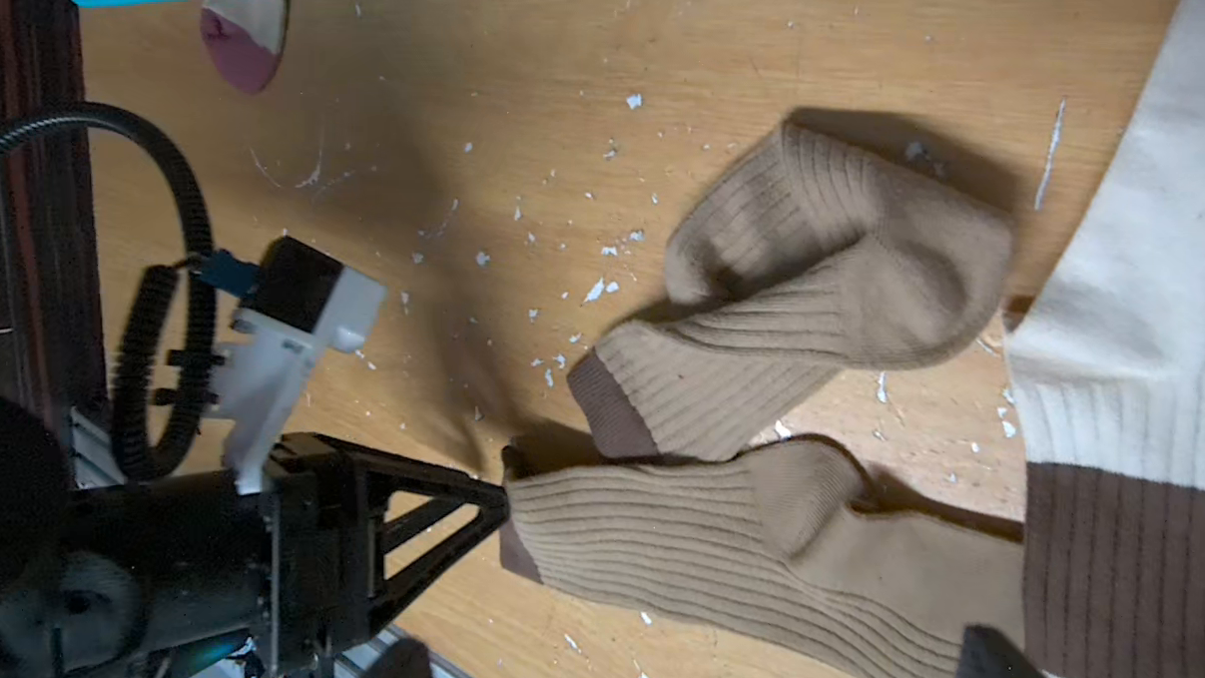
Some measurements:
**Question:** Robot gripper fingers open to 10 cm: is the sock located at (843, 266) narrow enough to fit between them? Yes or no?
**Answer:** Yes

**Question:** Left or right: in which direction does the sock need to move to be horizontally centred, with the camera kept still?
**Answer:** left

